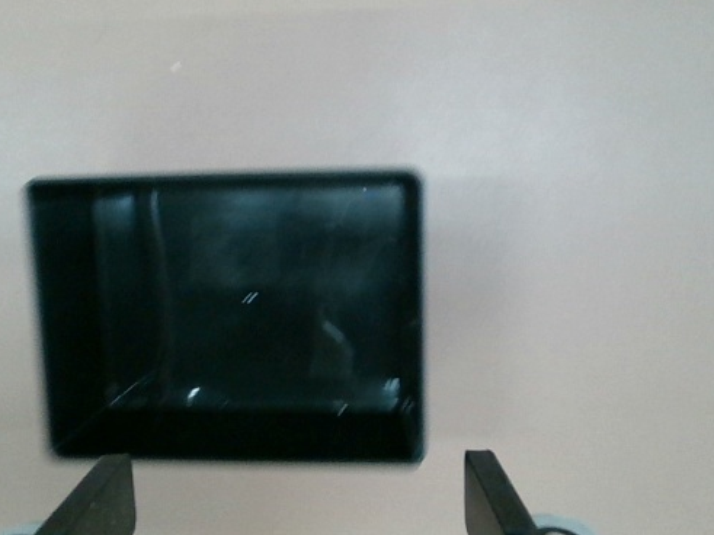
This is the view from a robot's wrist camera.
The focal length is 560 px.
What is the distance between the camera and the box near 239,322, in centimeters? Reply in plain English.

I'd say 54.1 cm.

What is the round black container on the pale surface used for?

The black container is rectangular, not round, and nothing in the photo shows what it's used for.

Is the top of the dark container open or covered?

Open

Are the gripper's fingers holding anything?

No, nothing is between them.

